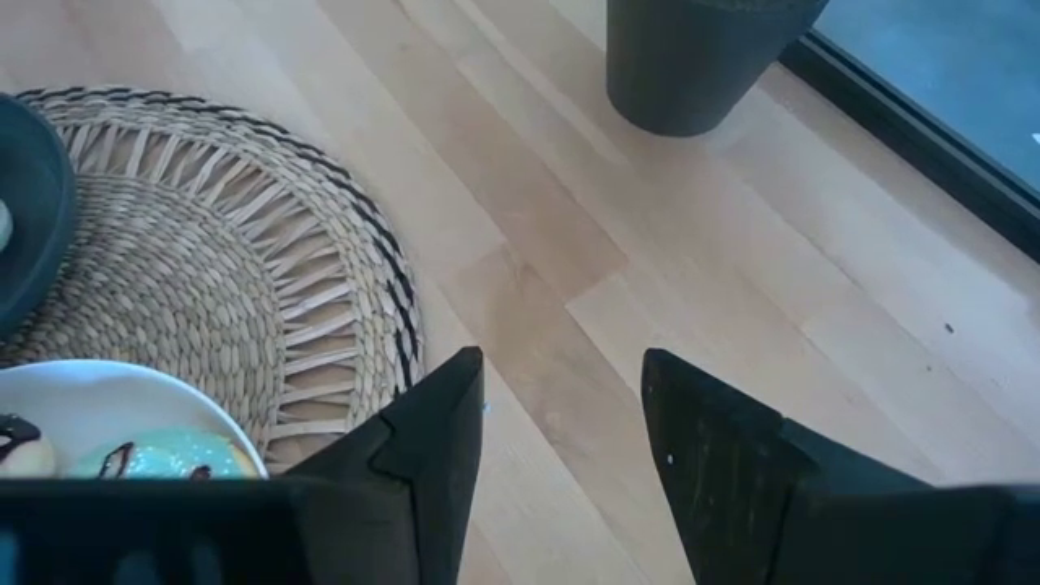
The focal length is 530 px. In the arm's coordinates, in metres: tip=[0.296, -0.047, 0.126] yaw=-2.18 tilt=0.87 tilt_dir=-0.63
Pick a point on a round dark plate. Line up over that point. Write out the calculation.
Round dark plate: pixel (38, 179)
Going straight down, the gripper lands at: (539, 487)
Gap right in the picture ≈ -0.255 m
Gap up in the picture ≈ 0.144 m
Picture right, in the arm's axes = (cos(yaw), sin(yaw)) = (cos(-2.18), sin(-2.18)) = (-0.572, -0.820)
Picture up, in the arm's axes = (-sin(yaw), cos(yaw)) = (0.820, -0.572)
Move = gap right · picture right + gap up · picture up = -0.255 · (-0.572, -0.820) + 0.144 · (0.820, -0.572) = (0.264, 0.127) m
Goal = tip + move = (0.296, -0.047) + (0.264, 0.127) = (0.560, 0.080) m
Distance to move = √(0.264² + 0.127²) = 0.293 m
Lined up before moving (within 0.02 m)? 0.293 ≥ 0.02, so no
